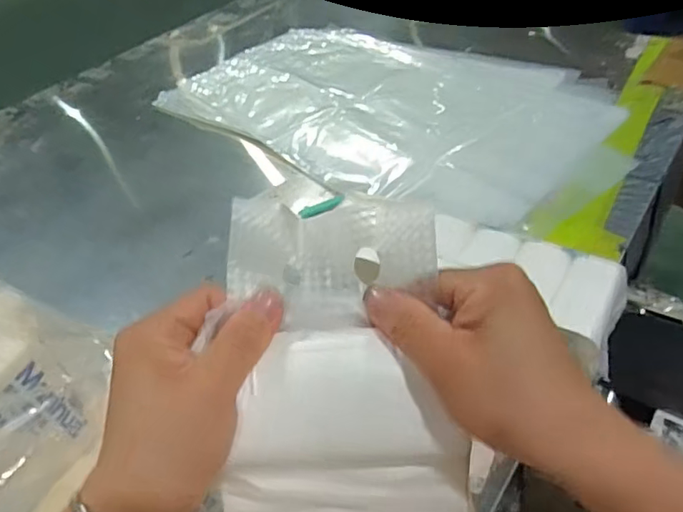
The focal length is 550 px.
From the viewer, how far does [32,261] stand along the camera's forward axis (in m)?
0.983

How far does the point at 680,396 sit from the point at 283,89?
3.257 ft

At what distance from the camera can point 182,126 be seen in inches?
48.40

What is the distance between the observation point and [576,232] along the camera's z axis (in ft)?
2.661

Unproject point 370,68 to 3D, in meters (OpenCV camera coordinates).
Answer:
(0.071, -0.449, 1.305)

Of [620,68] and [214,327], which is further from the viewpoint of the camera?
[620,68]

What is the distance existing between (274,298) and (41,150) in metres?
1.121

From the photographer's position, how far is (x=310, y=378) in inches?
10.15

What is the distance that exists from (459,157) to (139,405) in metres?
0.850

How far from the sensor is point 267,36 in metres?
1.561

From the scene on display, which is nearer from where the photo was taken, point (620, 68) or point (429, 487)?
point (429, 487)

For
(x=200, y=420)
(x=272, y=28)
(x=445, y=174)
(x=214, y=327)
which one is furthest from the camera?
(x=272, y=28)

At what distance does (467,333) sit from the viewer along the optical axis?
9.14 inches

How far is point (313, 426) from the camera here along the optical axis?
0.844 feet

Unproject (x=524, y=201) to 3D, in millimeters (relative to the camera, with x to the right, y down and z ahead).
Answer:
(307, -92, 904)

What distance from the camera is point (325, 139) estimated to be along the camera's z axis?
109.9cm

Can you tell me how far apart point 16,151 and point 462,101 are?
953 mm

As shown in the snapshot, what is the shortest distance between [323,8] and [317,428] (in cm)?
159.5

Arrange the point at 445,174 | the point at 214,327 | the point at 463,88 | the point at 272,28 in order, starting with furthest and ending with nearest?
the point at 272,28
the point at 463,88
the point at 445,174
the point at 214,327

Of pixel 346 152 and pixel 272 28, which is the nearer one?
pixel 346 152

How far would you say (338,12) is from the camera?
5.224 ft

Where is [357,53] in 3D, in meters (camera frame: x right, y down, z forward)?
(0.042, -0.505, 1.363)

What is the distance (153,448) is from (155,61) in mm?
1517
